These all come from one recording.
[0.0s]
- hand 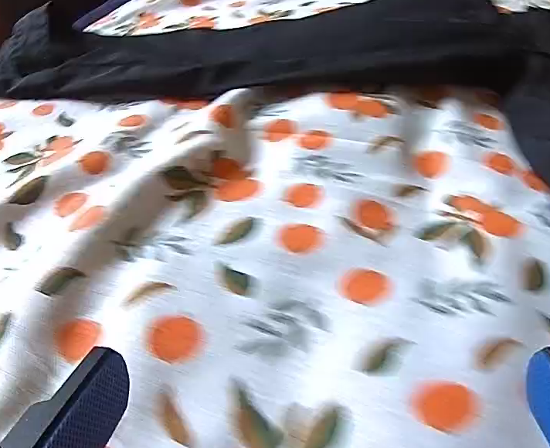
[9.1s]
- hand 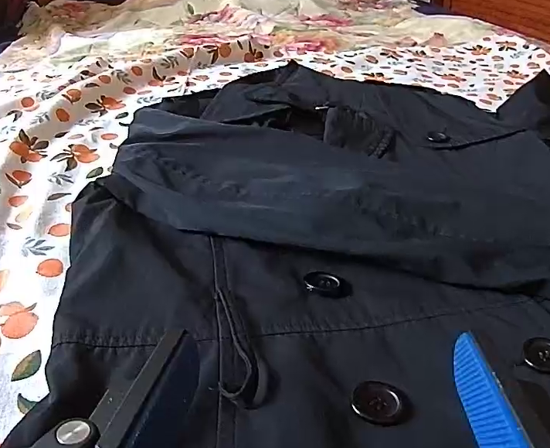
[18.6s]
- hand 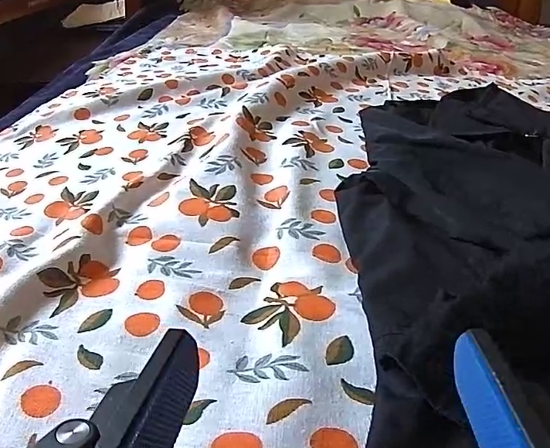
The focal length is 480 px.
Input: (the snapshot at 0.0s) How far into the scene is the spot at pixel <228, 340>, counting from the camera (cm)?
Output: approximately 16.7 cm
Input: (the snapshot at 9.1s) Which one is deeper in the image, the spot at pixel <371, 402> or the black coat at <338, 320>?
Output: the black coat at <338, 320>
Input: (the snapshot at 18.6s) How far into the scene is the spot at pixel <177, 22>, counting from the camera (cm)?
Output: approximately 111.3 cm
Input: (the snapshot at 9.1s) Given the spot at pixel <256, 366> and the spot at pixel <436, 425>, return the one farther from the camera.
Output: the spot at pixel <256, 366>
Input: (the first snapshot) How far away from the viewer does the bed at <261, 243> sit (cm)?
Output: approximately 20.8 cm
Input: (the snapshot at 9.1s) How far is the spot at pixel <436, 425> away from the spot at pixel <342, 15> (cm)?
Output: approximately 137.6 cm
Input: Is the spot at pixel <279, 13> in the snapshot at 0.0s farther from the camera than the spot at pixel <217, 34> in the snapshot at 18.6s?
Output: nope
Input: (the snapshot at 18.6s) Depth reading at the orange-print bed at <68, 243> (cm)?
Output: approximately 29.9 cm
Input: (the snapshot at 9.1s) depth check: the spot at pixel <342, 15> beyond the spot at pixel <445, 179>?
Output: yep
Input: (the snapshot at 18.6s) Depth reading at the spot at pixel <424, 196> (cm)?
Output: approximately 34.8 cm
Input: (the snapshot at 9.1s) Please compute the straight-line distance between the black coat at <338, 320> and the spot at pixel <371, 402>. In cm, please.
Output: approximately 5.8 cm
